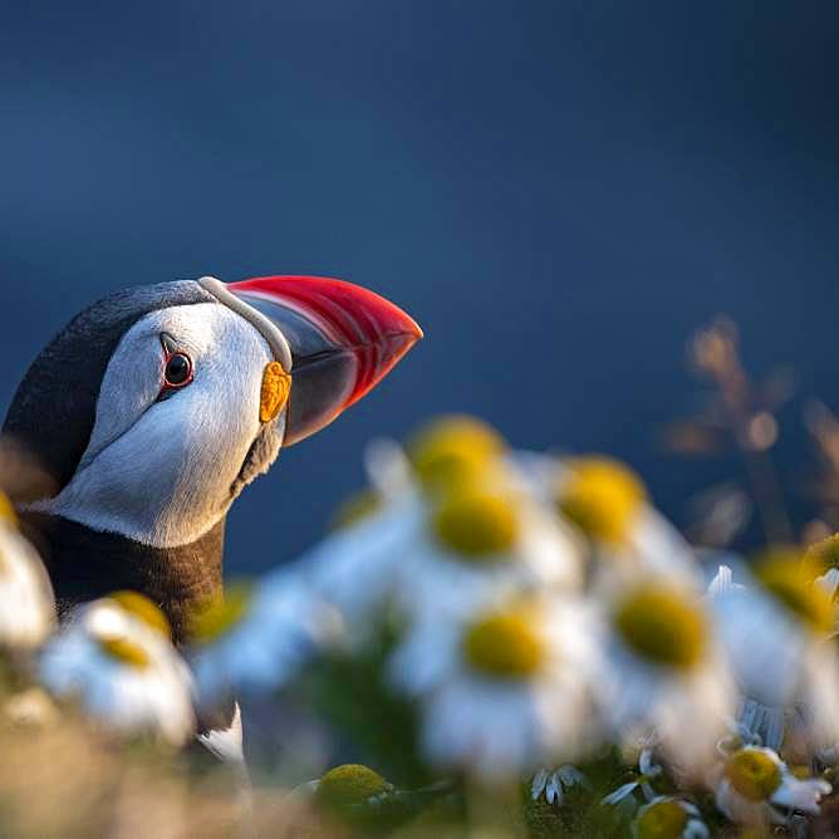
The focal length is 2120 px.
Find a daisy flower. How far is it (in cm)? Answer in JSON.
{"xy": [501, 685], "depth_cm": 38.7}
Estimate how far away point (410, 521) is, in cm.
40.3
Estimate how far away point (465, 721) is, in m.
0.39
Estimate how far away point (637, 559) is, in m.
0.41
